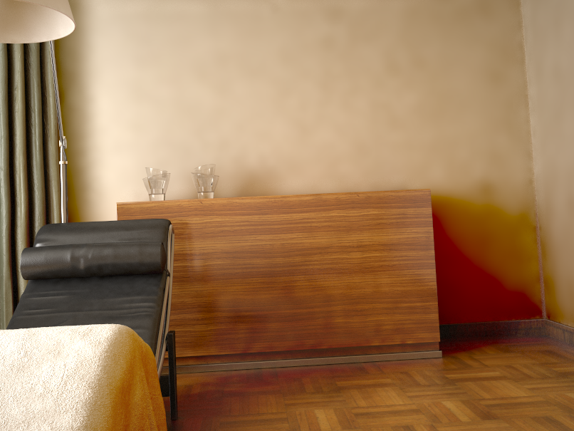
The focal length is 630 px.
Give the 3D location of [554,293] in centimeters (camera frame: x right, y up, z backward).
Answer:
(157, -45, -375)

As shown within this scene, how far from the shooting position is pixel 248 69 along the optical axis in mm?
3777

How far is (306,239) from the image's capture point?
132 inches

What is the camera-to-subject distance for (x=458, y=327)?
3843 mm

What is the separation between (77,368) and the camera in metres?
1.45

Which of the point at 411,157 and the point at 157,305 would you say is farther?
the point at 411,157

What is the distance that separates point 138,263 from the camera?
2.53m

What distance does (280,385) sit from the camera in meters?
2.99

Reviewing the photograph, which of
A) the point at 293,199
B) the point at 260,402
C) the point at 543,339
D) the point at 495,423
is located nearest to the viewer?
the point at 495,423

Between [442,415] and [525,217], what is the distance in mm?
1840

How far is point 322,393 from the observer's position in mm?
2820

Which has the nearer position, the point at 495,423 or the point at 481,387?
the point at 495,423

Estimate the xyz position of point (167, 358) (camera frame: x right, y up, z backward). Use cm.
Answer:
(-62, -74, -332)

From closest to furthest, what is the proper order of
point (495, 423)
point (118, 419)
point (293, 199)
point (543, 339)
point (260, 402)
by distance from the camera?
point (118, 419) → point (495, 423) → point (260, 402) → point (293, 199) → point (543, 339)

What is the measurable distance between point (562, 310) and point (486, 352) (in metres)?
0.56

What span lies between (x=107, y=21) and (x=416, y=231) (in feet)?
7.22

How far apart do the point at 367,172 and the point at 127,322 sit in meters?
1.93

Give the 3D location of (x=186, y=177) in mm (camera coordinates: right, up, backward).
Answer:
(-598, 231, -3747)

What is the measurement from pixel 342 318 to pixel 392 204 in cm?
66

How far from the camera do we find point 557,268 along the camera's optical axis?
369 cm

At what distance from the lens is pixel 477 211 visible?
3867mm

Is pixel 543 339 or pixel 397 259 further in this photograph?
pixel 543 339

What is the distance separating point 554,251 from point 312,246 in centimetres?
147
